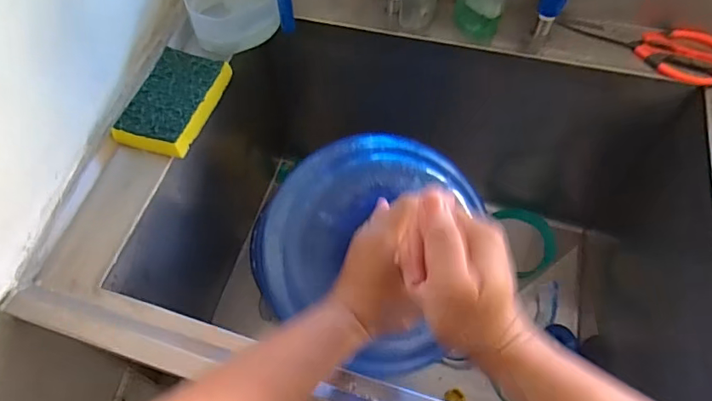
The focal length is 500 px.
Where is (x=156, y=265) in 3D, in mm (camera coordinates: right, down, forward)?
(-255, 82, 620)

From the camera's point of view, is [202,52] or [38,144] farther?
[202,52]

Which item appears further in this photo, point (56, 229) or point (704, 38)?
point (704, 38)

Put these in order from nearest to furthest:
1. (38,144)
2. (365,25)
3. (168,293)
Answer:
(38,144), (168,293), (365,25)

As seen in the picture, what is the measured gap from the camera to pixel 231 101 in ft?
2.828

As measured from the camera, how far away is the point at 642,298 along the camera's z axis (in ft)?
2.623

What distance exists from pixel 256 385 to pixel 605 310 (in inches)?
27.65

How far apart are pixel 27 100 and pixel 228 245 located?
0.479 m

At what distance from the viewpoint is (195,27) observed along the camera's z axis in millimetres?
670

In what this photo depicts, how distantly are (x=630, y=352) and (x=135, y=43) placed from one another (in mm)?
828

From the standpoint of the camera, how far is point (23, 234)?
1.657 feet

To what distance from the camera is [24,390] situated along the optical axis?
560mm

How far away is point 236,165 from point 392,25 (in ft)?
1.257

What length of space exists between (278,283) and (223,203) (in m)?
0.390

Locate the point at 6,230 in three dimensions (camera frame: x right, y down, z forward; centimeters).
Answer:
(-35.6, 3.1, 48.0)

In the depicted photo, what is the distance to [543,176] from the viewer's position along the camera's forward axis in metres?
1.021

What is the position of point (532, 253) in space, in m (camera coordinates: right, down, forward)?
(0.323, 0.097, 0.988)

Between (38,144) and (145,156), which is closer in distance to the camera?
(38,144)

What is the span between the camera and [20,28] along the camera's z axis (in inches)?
17.92

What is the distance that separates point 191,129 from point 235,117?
0.968 ft

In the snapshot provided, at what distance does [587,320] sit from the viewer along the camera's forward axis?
0.890 m

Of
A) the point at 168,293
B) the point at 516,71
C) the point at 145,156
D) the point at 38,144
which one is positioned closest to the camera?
the point at 38,144

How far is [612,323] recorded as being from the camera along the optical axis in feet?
2.760
